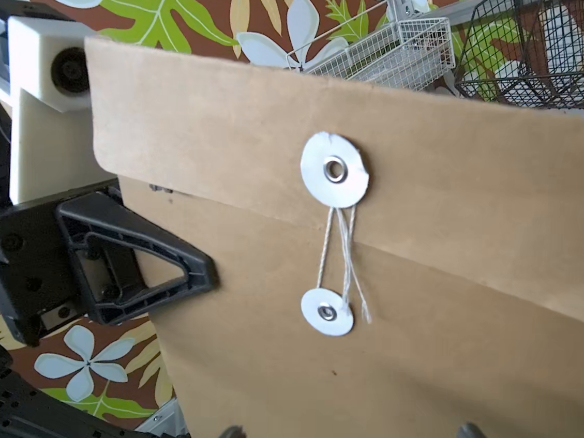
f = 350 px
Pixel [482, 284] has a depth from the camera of nine centimetres.
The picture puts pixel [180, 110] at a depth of fourteen centimetres.
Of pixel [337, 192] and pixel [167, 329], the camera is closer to pixel [337, 192].
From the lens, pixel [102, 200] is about nineteen centimetres away.
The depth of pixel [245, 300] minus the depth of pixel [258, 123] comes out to four centimetres.
